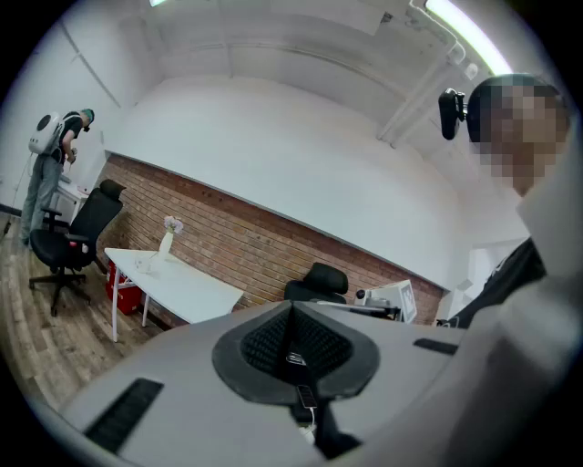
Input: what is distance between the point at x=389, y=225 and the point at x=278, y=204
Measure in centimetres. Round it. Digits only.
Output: 105
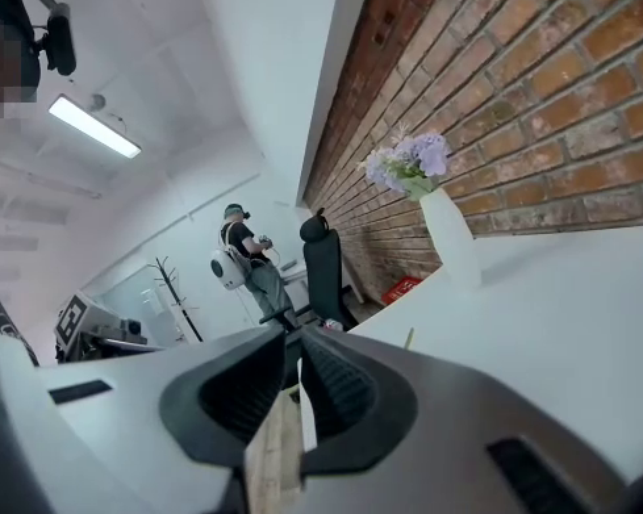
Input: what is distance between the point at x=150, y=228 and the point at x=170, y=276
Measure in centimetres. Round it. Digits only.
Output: 84
